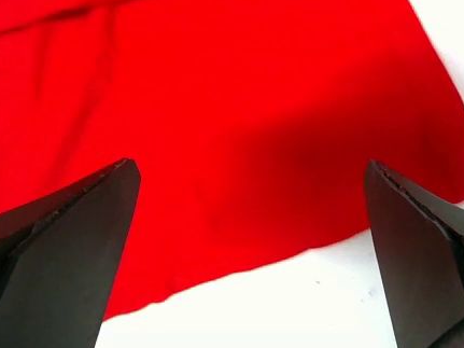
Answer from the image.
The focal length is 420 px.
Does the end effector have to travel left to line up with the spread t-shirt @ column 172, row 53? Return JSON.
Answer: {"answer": true}
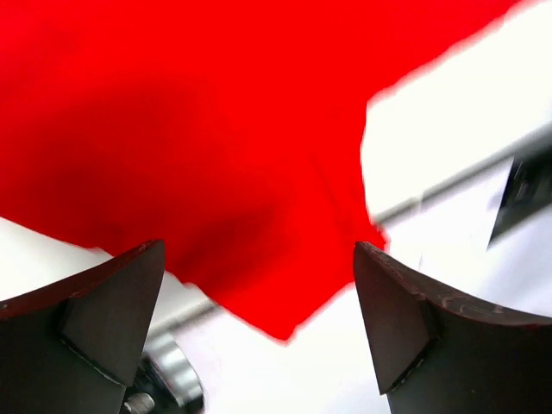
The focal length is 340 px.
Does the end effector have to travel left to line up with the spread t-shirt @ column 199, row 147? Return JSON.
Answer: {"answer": true}
